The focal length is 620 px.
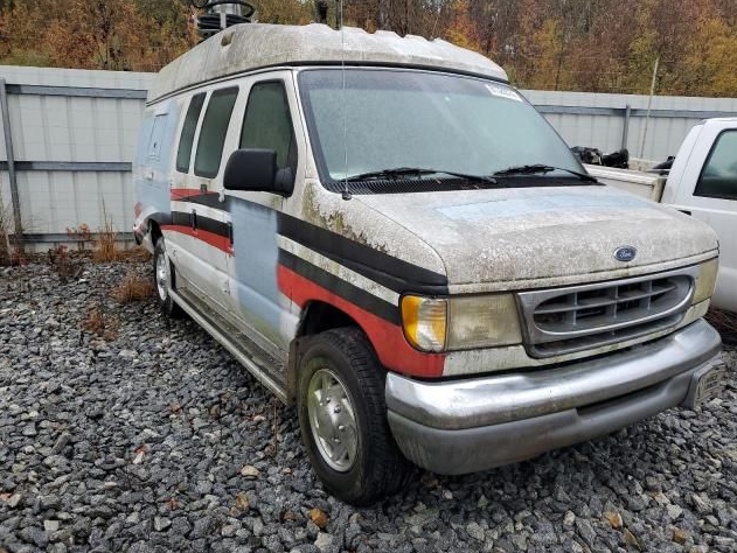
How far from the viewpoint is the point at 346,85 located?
3.51 meters

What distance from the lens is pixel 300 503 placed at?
3.16 metres

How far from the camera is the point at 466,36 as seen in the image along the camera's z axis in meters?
18.9

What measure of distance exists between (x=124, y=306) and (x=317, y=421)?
413cm

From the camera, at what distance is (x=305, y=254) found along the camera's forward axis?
3.20m

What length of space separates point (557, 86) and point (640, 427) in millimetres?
18389

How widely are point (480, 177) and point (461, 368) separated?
1214mm

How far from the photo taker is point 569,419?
2.64 m

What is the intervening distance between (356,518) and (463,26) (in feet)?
59.6

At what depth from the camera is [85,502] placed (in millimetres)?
3140

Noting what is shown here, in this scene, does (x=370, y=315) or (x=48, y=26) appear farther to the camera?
(x=48, y=26)

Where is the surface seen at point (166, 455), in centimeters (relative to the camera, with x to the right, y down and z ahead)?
(-119, 106, 362)

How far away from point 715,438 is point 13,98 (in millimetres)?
8959

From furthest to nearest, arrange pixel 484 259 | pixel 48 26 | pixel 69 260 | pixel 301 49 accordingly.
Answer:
1. pixel 48 26
2. pixel 69 260
3. pixel 301 49
4. pixel 484 259

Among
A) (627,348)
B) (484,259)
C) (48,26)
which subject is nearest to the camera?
(484,259)

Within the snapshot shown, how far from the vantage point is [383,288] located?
2.63 m

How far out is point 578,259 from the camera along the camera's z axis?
103 inches

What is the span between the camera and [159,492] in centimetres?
324

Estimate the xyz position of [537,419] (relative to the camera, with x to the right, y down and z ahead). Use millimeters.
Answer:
(702, 594, 2555)

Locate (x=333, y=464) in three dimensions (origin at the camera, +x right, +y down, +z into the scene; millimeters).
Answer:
(-179, 961, 3134)

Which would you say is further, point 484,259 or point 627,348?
point 627,348

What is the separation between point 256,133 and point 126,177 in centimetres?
594

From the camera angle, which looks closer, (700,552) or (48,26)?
(700,552)
